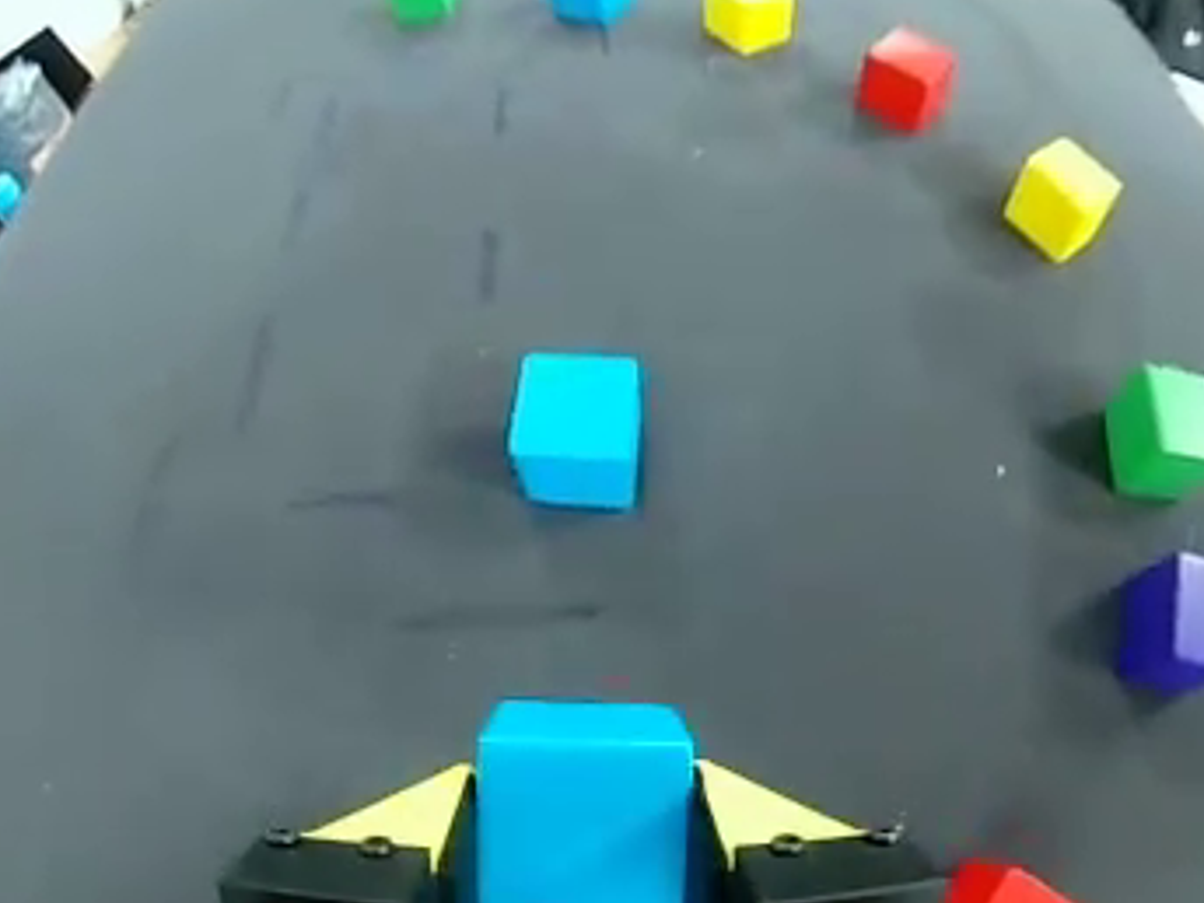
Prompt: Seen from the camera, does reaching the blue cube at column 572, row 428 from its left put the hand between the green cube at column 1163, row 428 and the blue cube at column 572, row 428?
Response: no

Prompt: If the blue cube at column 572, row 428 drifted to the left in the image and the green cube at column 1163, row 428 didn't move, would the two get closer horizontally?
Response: no

